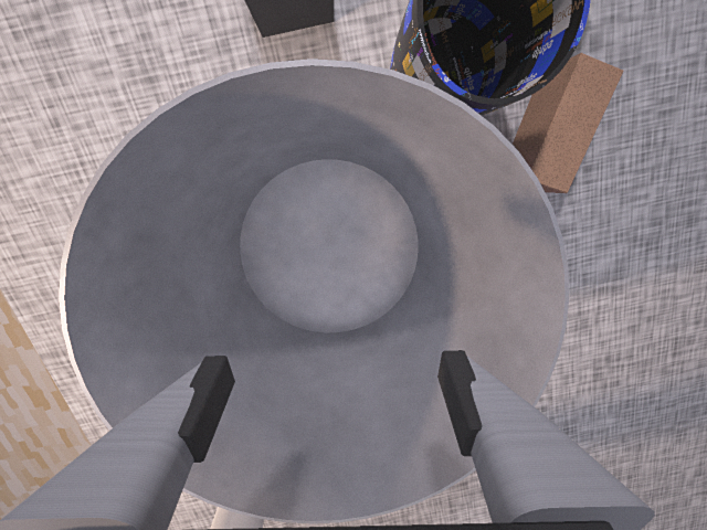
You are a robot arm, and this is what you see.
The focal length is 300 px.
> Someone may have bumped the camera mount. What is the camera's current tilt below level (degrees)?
Roughly 74°
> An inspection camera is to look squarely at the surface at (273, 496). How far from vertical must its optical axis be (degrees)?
Roughly 88°
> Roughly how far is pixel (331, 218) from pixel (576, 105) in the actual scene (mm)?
Roughly 220 millimeters
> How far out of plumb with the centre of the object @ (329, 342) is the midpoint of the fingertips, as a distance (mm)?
Roughly 12 millimeters
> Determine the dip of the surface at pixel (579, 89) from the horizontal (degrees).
Roughly 0°
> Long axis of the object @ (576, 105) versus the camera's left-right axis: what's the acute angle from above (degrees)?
Roughly 73°
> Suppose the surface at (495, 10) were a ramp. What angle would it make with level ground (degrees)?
Roughly 86°
